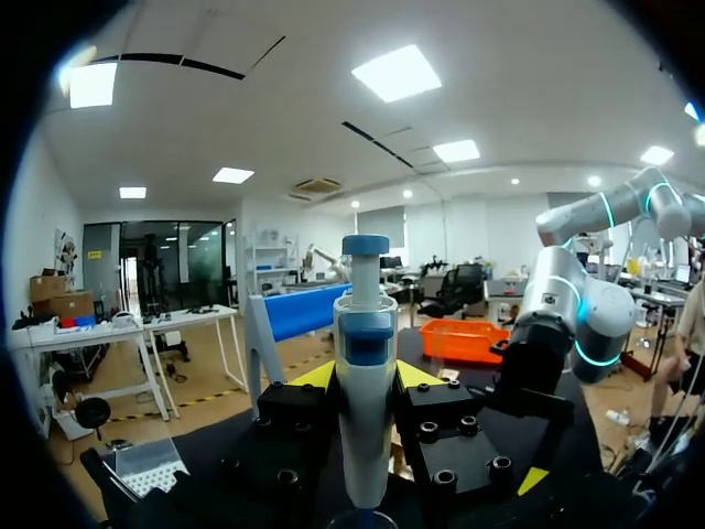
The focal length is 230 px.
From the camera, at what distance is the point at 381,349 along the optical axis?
7.9cm

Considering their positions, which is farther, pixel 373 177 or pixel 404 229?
pixel 404 229

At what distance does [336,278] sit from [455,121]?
2935 millimetres

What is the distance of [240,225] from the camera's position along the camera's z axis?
4.406 meters

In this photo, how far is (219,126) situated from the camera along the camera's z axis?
1.808 meters

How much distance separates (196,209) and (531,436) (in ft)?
20.874

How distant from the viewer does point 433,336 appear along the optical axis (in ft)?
2.211

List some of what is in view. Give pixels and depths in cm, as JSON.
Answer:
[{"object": "pipette", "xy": [364, 365], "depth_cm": 8.0}]

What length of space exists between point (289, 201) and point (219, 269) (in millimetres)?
2475

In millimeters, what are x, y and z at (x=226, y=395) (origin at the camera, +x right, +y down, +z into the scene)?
(-1198, 1034, 1583)

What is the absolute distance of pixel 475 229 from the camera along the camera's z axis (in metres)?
4.781

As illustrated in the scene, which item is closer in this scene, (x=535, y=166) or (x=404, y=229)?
(x=535, y=166)

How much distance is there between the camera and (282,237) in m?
5.024

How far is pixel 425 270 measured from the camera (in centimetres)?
288.8

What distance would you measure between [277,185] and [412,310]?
333.0cm

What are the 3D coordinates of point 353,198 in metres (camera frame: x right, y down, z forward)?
(-0.254, -1.725, 5.045)

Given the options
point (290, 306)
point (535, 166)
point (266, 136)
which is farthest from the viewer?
point (535, 166)

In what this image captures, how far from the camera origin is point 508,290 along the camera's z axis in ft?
6.181
